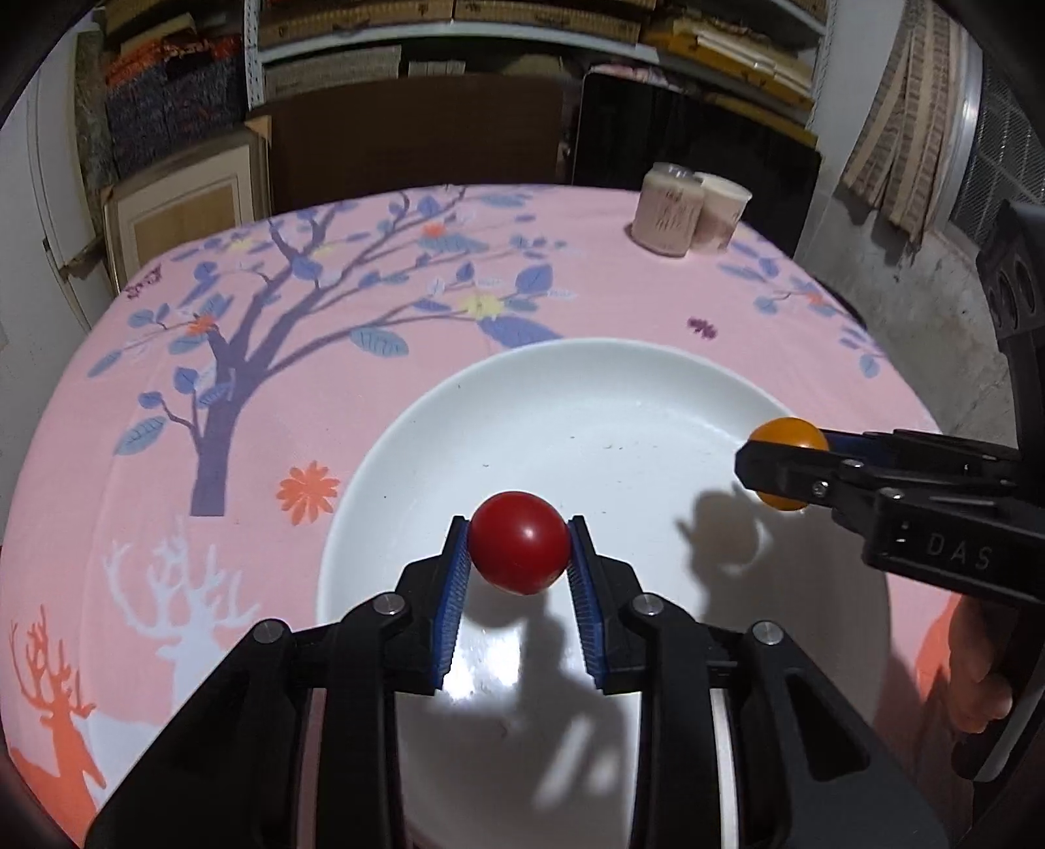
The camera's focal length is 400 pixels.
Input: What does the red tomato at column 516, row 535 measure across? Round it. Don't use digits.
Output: Three centimetres
